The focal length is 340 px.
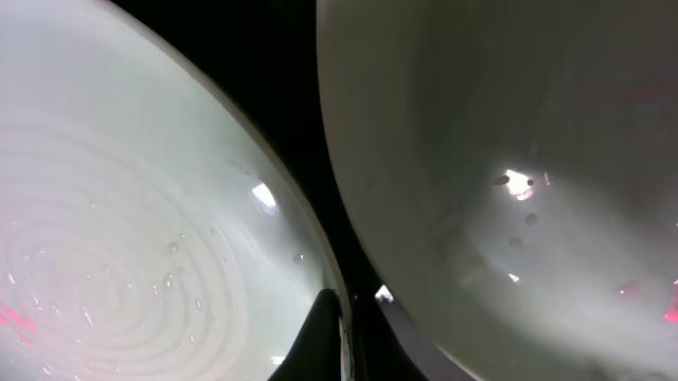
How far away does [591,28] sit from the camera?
6.8 centimetres

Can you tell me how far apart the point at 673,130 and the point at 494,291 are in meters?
0.052

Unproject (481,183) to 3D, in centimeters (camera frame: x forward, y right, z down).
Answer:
(8.4, 3.6, -0.1)

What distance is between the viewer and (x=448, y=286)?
0.091m

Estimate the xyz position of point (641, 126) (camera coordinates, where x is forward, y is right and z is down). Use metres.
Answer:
(0.073, 0.065, -0.013)

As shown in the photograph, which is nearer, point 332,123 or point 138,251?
point 332,123

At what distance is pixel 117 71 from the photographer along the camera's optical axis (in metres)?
0.085

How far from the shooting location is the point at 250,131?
8.8cm

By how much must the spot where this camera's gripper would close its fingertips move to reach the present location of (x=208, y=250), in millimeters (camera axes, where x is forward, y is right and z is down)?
(7, -38, -17)

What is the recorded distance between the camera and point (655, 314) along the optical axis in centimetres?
8.8

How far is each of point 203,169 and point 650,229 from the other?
11.2 centimetres

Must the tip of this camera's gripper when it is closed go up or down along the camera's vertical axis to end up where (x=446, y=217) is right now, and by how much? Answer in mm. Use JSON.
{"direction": "up", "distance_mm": 28}

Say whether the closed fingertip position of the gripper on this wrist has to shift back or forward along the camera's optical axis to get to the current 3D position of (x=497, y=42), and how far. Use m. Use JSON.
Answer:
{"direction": "back", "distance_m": 0.021}

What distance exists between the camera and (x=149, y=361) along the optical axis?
4.85 inches

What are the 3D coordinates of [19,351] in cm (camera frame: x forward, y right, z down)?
(12.8, -11.9, 6.1)

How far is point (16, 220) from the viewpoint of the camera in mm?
106

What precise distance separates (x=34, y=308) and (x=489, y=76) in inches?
6.43

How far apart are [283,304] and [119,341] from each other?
0.218 ft

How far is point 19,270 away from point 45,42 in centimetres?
7.8

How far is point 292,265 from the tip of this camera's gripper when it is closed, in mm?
18

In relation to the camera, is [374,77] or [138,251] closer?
[374,77]

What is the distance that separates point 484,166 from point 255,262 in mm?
68

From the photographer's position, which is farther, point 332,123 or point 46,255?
point 46,255

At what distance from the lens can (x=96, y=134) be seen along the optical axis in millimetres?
93

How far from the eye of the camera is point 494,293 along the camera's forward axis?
8.8 cm
